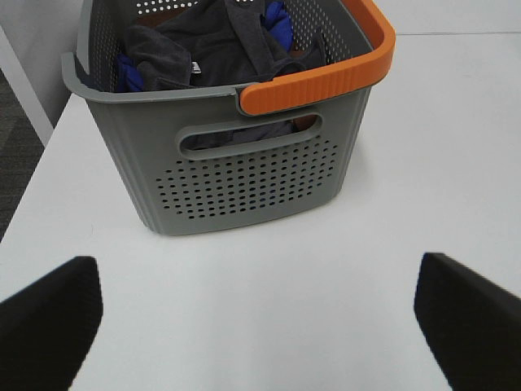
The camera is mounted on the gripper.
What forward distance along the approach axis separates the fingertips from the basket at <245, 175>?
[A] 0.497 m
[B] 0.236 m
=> [B]
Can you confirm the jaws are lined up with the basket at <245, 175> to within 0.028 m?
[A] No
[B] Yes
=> [A]
